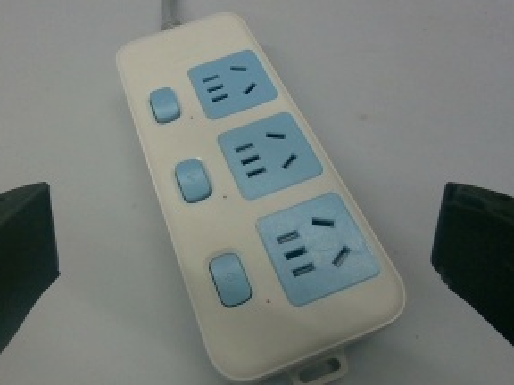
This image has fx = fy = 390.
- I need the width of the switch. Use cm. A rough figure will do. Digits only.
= 1
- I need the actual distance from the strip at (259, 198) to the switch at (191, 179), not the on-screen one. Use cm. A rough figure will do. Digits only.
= 3
